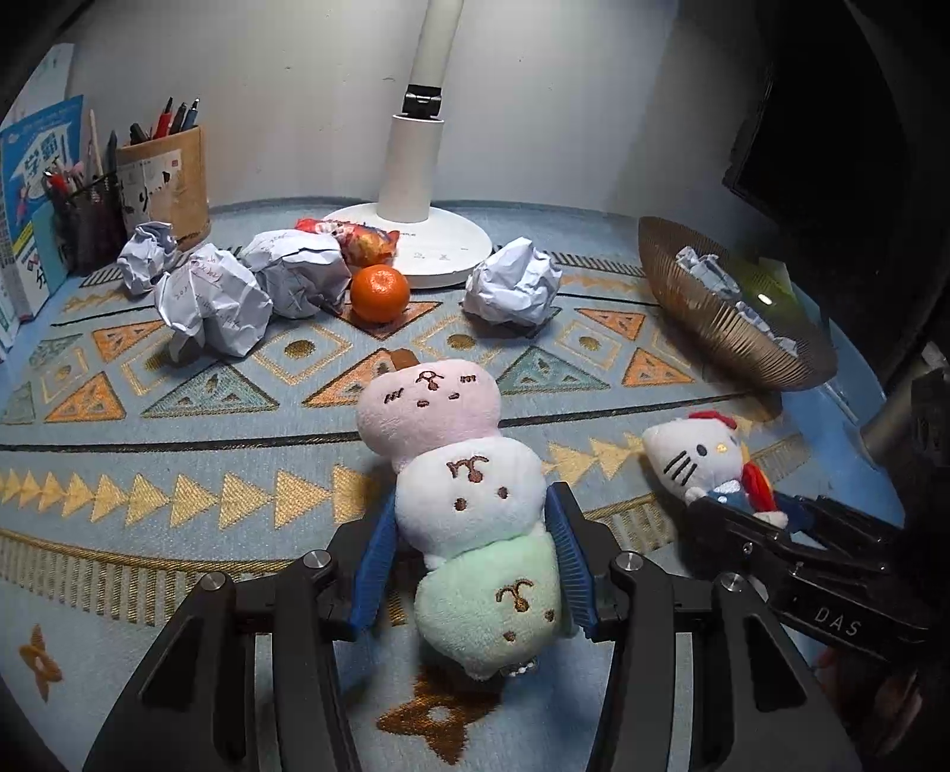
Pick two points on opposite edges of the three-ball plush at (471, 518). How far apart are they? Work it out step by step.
Physical size: about 4.6 cm
Edges: (405, 538), (546, 496)
Size in pixels = sqrt((546 - 405)^2 + (538 - 496)^2) = 147 px
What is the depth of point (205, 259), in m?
0.152
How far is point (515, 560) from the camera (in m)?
0.095
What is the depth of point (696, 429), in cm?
16.4
